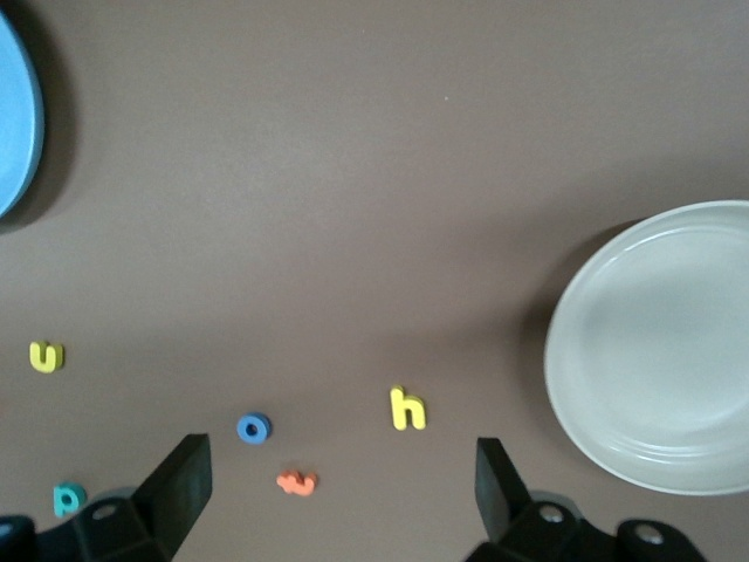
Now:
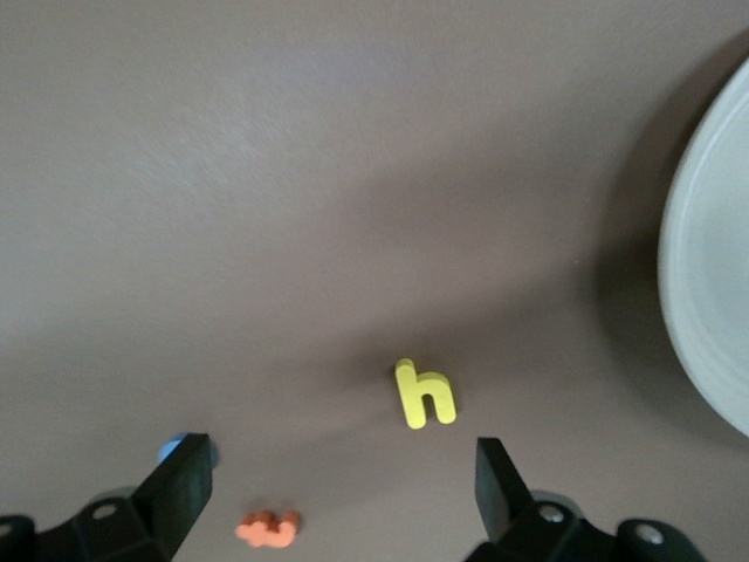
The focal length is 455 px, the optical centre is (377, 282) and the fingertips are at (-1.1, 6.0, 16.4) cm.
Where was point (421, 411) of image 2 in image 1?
[404, 419]
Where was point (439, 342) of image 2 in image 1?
[419, 375]
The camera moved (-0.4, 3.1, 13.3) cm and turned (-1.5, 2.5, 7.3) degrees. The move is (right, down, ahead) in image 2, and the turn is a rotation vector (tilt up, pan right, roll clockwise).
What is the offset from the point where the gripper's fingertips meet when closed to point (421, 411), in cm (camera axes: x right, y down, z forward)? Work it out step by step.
Match in image 1: (404, 419)
Lens distortion: small, but the shift is too small to rely on once the turn is undone
Estimated depth ≈ 21.4 cm
Right of the camera = (x − centre x) × depth ÷ focal length = (421 − 377) × 21.4 ÷ 455 = 2.1 cm
Down from the camera = (y − centre y) × depth ÷ focal length = (411 − 282) × 21.4 ÷ 455 = 6.1 cm
Offset = (right, down, depth) − fingertips = (2.1, 6.1, 21.4) − (-1.1, 6.0, 16.4) = (3.2, 0.1, 5.0) cm
Would the fingertips close on that exact spot? no
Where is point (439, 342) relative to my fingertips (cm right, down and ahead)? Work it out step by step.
Match in image 1: (419, 375)
Lens distortion: small
Corrected for the turn = (419, 375) rotated by (1.5, -2.5, -7.3) degrees = (410, 358)
Parallax in x = 410 − 439 = -29 px
Pixels from centre = 410 − 377 = 33 px
Depth = (focal length × move right − pixels from centre × move ahead) ÷ parallax = (455 × (-0.4) − 33 × 13.3) ÷ (-29) = (-182 − 438.9) ÷ (-29) = -620.9 ÷ (-29) = 21.4 cm
Right of the camera = (x − centre x) × depth ÷ focal length = (439 − 377) × 21.4 ÷ 455 = 2.9 cm
Down from the camera = (y − centre y) × depth ÷ focal length = (342 − 282) × 21.4 ÷ 455 = 2.8 cm
Offset = (right, down, depth) − fingertips = (2.9, 2.8, 21.4) − (-1.1, 6.0, 16.4) = (4.0, -3.2, 5.0) cm
Would the fingertips close on that exact spot? no
